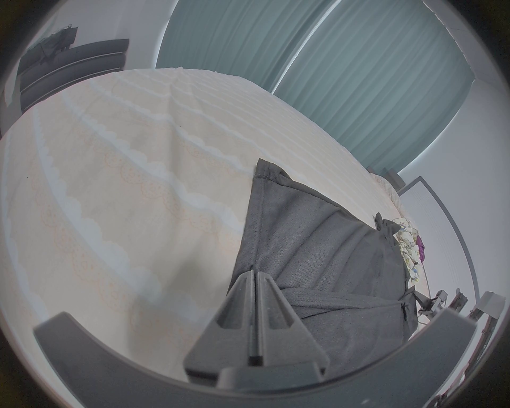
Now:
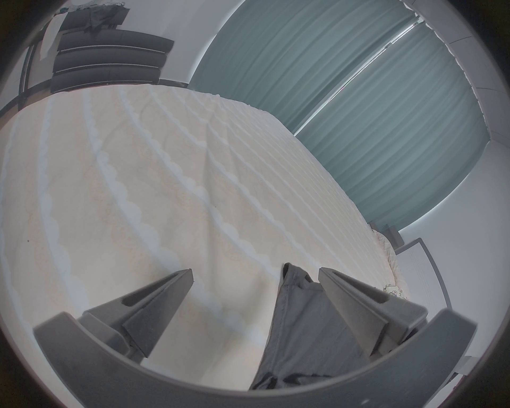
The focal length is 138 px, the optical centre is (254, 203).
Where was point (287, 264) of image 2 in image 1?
[259, 164]
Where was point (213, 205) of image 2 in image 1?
[180, 126]
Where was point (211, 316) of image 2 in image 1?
[174, 196]
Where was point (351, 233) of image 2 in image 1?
[342, 166]
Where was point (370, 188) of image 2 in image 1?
[360, 133]
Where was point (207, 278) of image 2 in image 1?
[172, 167]
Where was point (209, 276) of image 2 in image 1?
[174, 166]
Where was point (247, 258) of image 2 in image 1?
[214, 158]
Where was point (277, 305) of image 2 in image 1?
[252, 195]
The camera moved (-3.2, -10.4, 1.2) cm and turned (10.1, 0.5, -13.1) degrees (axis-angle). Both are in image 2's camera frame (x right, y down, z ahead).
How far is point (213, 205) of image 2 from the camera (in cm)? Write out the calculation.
In image 1: (180, 126)
Lens distortion: too large to triangulate
Depth ≈ 17.3 cm
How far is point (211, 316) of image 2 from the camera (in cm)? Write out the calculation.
In image 1: (174, 196)
Lens distortion: too large to triangulate
Depth ≈ 9.9 cm
